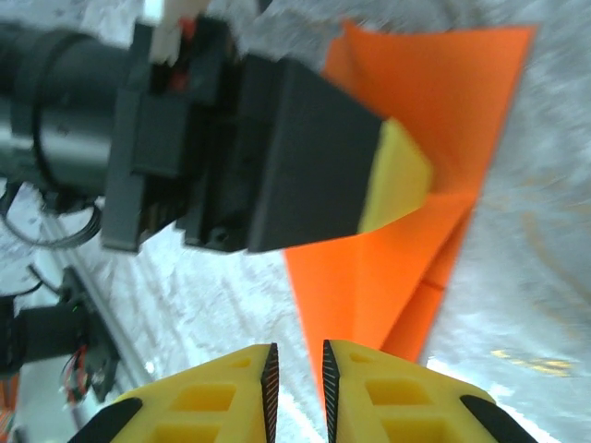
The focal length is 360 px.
Please report the distance between the lens and the point at (114,130). Answer in centimeters. -> 8.8 cm.
how far away is the point at (327,234) from the camera in this shot
Answer in centimeters. -> It's 11.2 cm away.
How far away from the viewer does the point at (27,167) sit? Answer in centimeters. -> Around 11.4 cm.
Nearer to camera: the point at (355,38), or the point at (286,21)? -> Should be the point at (355,38).
Order the point at (55,197) and the point at (184,340) by distance to the camera: which is closest? -> The nearer one is the point at (55,197).
How far do you reckon the point at (327,234) is from the point at (184,340)? Answer in centimeters. -> Around 21.4 cm, point to point.
